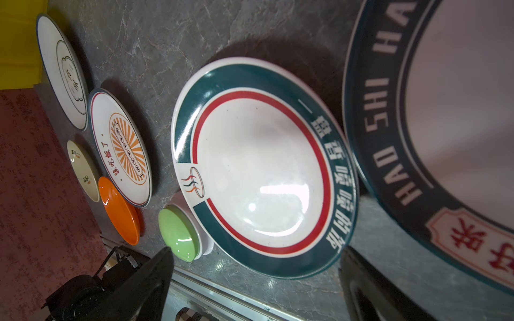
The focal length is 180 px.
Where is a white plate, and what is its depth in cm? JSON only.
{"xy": [120, 145], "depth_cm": 29.9}
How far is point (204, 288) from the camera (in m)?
0.30
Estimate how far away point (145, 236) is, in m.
0.39
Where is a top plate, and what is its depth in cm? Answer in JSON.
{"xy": [265, 168], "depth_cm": 15.6}
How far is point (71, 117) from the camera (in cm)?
37.0
